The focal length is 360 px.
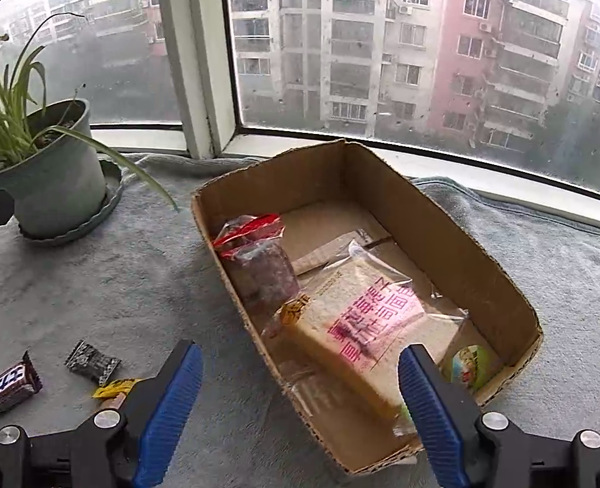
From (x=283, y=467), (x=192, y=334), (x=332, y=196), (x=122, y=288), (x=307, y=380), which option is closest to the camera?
(x=283, y=467)

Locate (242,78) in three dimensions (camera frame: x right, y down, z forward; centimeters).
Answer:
(-6.7, -19.4, 38.8)

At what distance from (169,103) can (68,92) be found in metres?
0.19

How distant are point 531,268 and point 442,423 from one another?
310 mm

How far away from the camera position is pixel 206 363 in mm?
255

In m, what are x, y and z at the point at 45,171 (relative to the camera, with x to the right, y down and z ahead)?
(-0.246, -0.072, 0.283)

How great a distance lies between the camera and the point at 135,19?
346 millimetres

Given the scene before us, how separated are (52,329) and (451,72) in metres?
0.47

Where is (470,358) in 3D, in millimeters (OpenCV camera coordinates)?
(117, 77, 218)

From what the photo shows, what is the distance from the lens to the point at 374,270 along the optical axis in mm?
257

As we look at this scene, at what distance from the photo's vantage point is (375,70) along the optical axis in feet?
1.14

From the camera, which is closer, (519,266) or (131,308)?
(131,308)

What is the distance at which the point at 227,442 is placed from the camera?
21.3 centimetres

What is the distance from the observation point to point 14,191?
0.900 ft

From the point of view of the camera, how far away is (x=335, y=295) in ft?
0.79

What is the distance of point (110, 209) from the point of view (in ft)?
1.21

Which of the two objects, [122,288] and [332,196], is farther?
[332,196]

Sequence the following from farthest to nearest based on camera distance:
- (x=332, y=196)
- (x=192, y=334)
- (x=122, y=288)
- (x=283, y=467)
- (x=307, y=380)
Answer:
(x=332, y=196)
(x=122, y=288)
(x=192, y=334)
(x=307, y=380)
(x=283, y=467)

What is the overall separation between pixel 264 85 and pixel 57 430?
1.327 feet

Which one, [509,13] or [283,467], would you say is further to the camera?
[509,13]

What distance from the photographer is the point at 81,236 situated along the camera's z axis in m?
0.35

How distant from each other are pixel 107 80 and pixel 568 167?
62.0cm

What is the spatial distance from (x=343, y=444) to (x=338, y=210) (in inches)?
8.78
